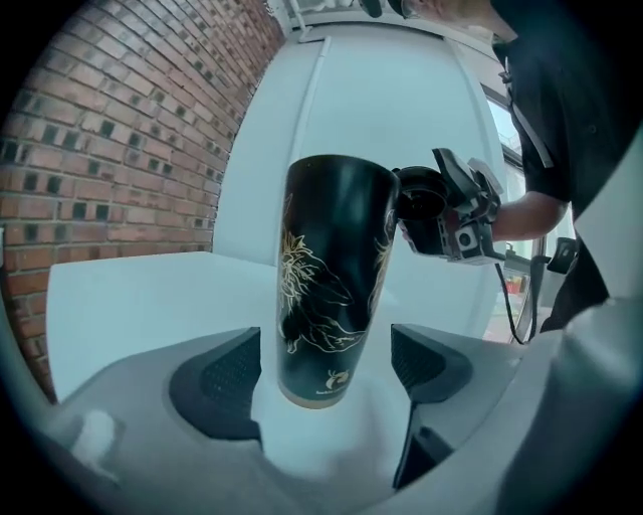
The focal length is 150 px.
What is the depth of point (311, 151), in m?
0.57
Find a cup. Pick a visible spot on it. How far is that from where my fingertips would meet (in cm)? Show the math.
Where the fingertips would meet: at (335, 322), depth: about 11.0 cm
Cup: at (338, 225), depth: about 6.7 cm
Ahead = object depth - fingertip depth = 6.7 - 11.0 = -4.3 cm
Right of the fingertips: about -0.2 cm
Down from the fingertips: about -6.6 cm
Total distance = sqrt(ahead^2 + right^2 + down^2) = sqrt((-4.3)^2 + (-0.2)^2 + (-6.6)^2) = 7.9 cm
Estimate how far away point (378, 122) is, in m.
0.52
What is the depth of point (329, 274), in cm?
7.0
